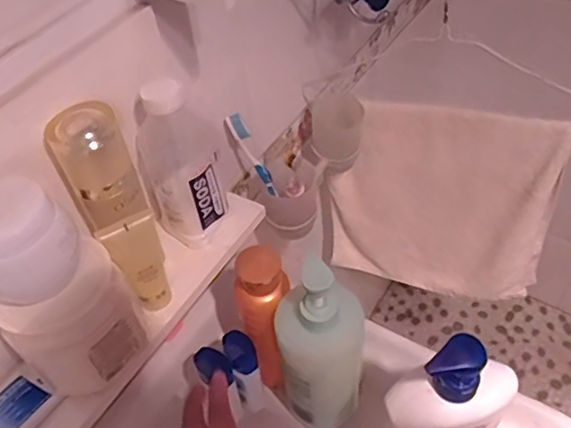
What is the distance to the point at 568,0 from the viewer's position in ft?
3.361

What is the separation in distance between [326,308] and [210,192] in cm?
15.1

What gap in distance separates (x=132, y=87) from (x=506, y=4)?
84.0 cm

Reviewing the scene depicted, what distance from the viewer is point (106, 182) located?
0.435 metres

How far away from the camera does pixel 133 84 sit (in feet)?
1.615

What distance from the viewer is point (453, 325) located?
1.542 m

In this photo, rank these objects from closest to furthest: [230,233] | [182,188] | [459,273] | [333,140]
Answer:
[182,188]
[230,233]
[333,140]
[459,273]

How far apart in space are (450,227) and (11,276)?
2.089ft

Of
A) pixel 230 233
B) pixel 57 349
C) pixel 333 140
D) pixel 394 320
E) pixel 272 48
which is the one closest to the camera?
pixel 57 349

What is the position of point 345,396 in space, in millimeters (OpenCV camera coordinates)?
(65, 197, 622)

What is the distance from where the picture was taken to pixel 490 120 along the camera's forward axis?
0.699 meters

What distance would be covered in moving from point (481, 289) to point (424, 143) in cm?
27.6

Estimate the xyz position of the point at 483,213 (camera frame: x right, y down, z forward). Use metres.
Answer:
(0.278, -0.001, 0.809)

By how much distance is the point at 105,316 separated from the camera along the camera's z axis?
0.412 meters

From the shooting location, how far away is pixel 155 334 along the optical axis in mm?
490

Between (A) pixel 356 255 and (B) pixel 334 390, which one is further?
(A) pixel 356 255

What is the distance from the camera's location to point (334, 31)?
795 mm

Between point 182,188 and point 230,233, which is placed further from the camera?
point 230,233

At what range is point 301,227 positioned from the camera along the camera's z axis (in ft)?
2.362

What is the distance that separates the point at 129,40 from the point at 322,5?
0.322 m

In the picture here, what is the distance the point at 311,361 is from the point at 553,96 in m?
0.877

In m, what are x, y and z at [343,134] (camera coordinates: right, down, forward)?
(0.078, -0.106, 0.764)

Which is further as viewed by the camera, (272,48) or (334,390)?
(272,48)
